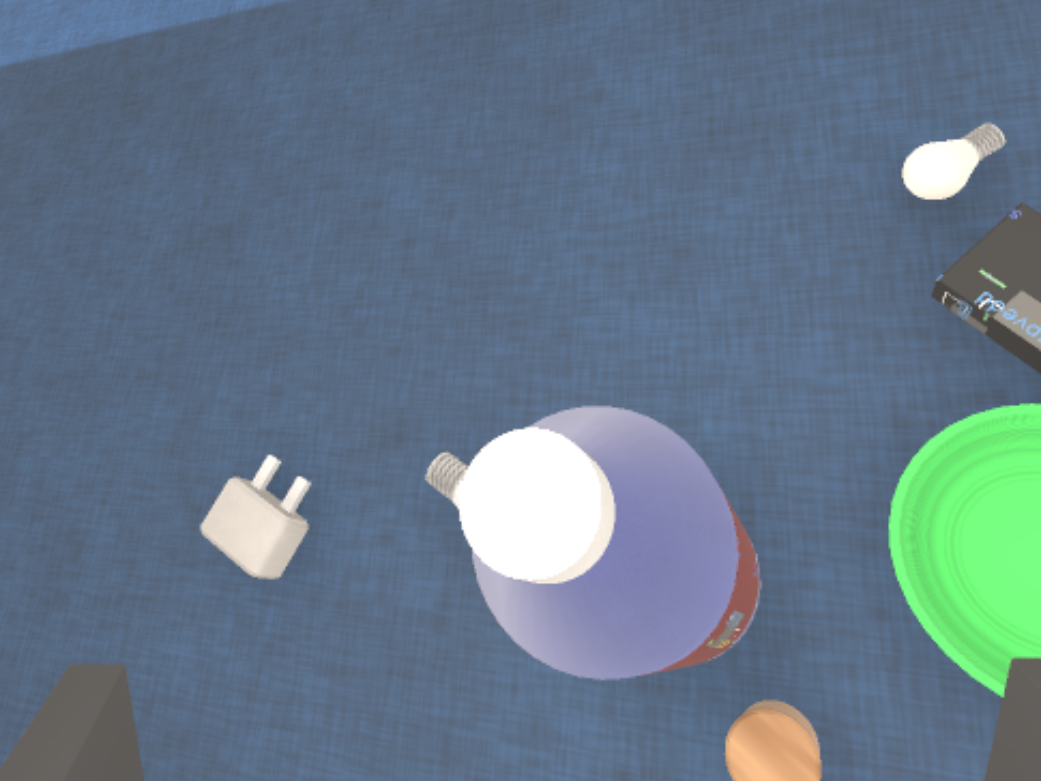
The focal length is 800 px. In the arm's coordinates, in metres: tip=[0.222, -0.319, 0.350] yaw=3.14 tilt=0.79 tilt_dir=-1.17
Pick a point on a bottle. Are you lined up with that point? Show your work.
Bottle: at (647, 561)
Spot straight below the gripper: (744, 666)
Gap right in the image ≈ -0.007 m
Gap up in the image ≈ 0.025 m
Image right, in the arm's axes = (cos(yaw), sin(yaw)) = (cos(3.14), sin(3.14)) = (-1.000, 0.002)
Image up, in the arm's axes = (-sin(yaw), cos(yaw)) = (-0.002, -1.000)
Move = gap right × image right + gap up × image up = -0.007 × (-1.000, 0.002) + 0.025 × (-0.002, -1.000) = (0.007, -0.025) m
Goal = tip + move = (0.222, -0.319) + (0.007, -0.025) = (0.229, -0.344) m
Length of the move = √(0.007² + (-0.025)²) = 0.026 m
Lined up (within 0.02 m)? 0.026 ≥ 0.02, so no
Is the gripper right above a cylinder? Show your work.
Cylinder: at (773, 754)
Spot straight below the gripper: (744, 666)
Gap right in the image ≈ 0.008 m
Gap up in the image ≈ -0.023 m
Image right, in the arm's axes = (cos(yaw), sin(yaw)) = (cos(3.14), sin(3.14)) = (-1.000, 0.002)
Image up, in the arm's axes = (-sin(yaw), cos(yaw)) = (-0.002, -1.000)
Move = gap right × image right + gap up × image up = 0.008 × (-1.000, 0.002) + (-0.023) × (-0.002, -1.000) = (-0.008, 0.023) m
Goal = tip + move = (0.222, -0.319) + (-0.008, 0.023) = (0.214, -0.296) m
Length of the move = √((-0.008)² + 0.023²) = 0.024 m
Lined up (within 0.02 m)? 0.024 ≥ 0.02, so no
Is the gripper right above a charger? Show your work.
Charger: at (258, 522)
Spot straight below the gripper: (744, 666)
Gap right in the image ≈ -0.207 m
Gap up in the image ≈ 0.063 m
Image right, in the arm's axes = (cos(yaw), sin(yaw)) = (cos(3.14), sin(3.14)) = (-1.000, 0.002)
Image up, in the arm's axes = (-sin(yaw), cos(yaw)) = (-0.002, -1.000)
Move = gap right × image right + gap up × image up = -0.207 × (-1.000, 0.002) + 0.063 × (-0.002, -1.000) = (0.207, -0.063) m
Goal = tip + move = (0.222, -0.319) + (0.207, -0.063) = (0.429, -0.382) m
Length of the move = √(0.207² + (-0.063)²) = 0.216 m
Lined up (within 0.02 m)? 0.216 ≥ 0.02, so no
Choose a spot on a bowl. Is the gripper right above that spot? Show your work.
Bowl: at (1020, 541)
Spot straight below the gripper: (744, 666)
Gap right in the image ≈ 0.098 m
Gap up in the image ≈ 0.039 m
Image right, in the arm's axes = (cos(yaw), sin(yaw)) = (cos(3.14), sin(3.14)) = (-1.000, 0.002)
Image up, in the arm's axes = (-sin(yaw), cos(yaw)) = (-0.002, -1.000)
Move = gap right × image right + gap up × image up = 0.098 × (-1.000, 0.002) + 0.039 × (-0.002, -1.000) = (-0.098, -0.039) m
Goal = tip + move = (0.222, -0.319) + (-0.098, -0.039) = (0.124, -0.358) m
Length of the move = √((-0.098)² + (-0.039)²) = 0.105 m
Lined up (within 0.02 m)? 0.105 ≥ 0.02, so no
